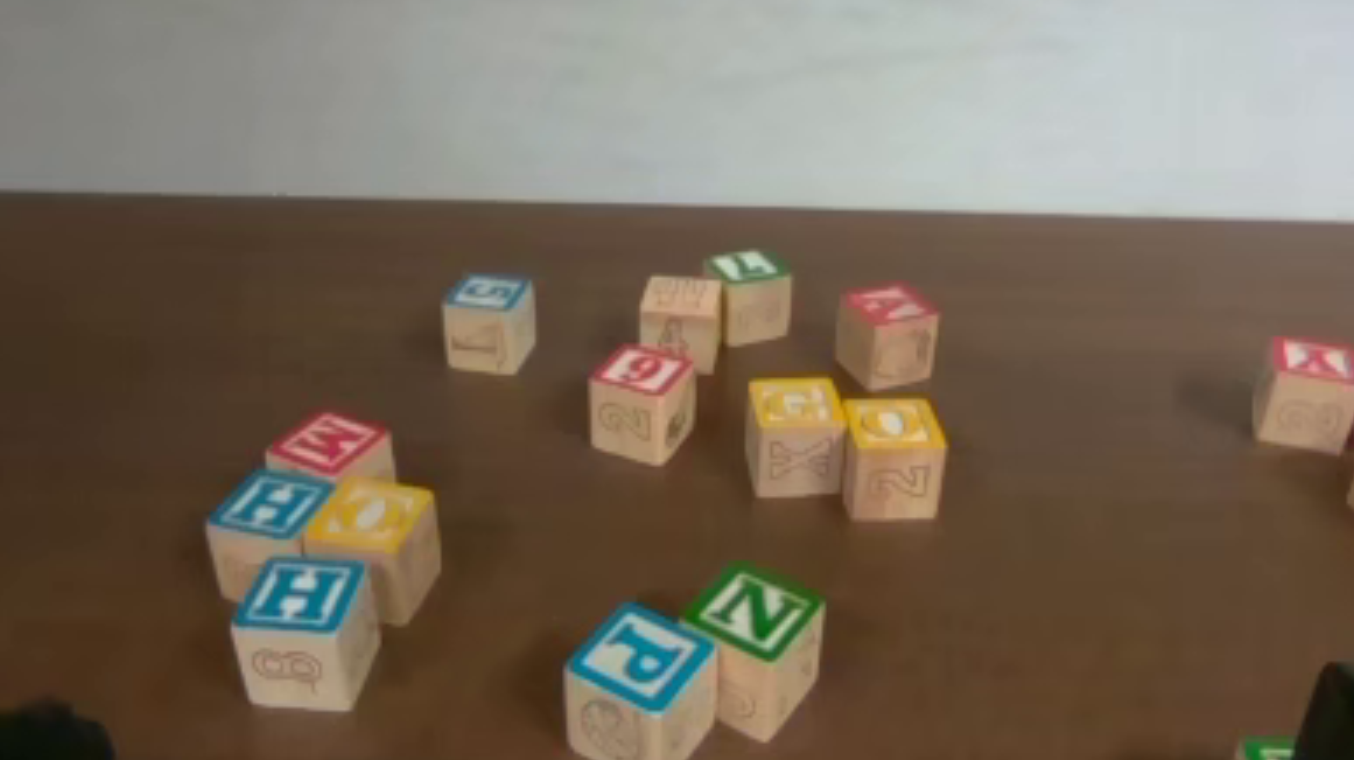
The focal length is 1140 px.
Query: Tell me the width of the yellow-faced cube at column 893, row 457 in the real world. In cm, please. Round it.
Result: 3
Query: need distance the blue-faced cube at column 645, row 667 to the N-and-P block at column 753, row 611
In cm, please. Round it.
Result: 4
Query: In terms of distance to the camera, which is greater: the blue-faced cube at column 645, row 667 or the yellow-faced cube at column 893, row 457?
Result: yellow-faced cube
